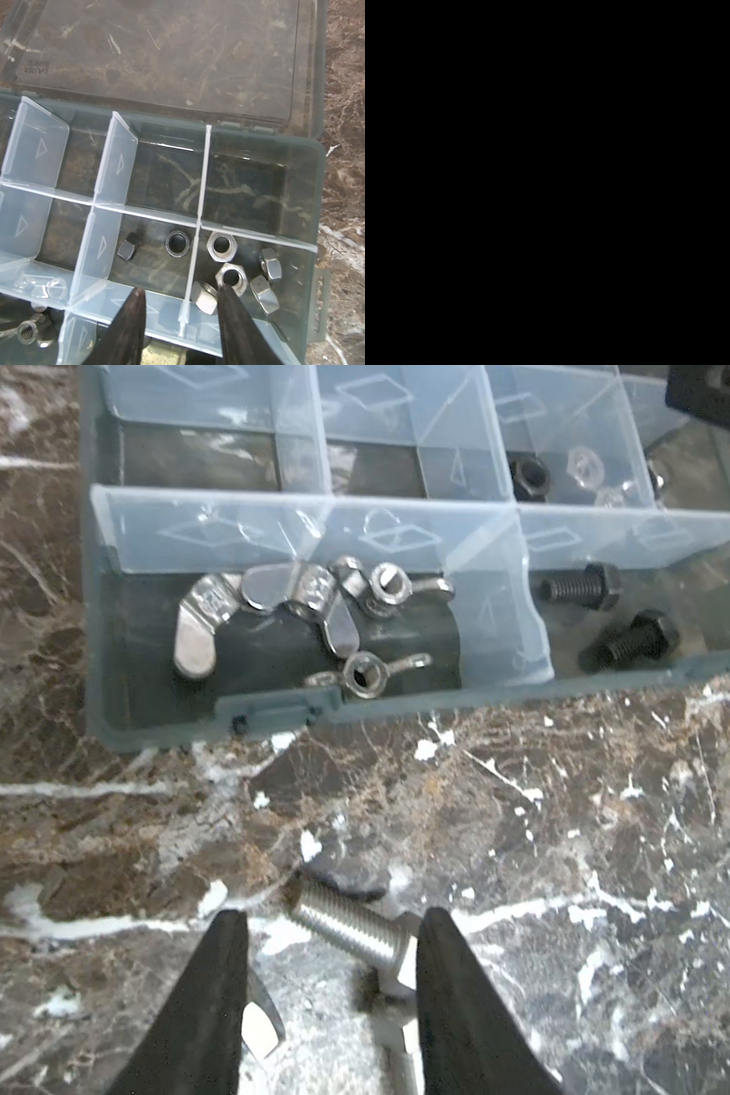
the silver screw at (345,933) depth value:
6.9 inches
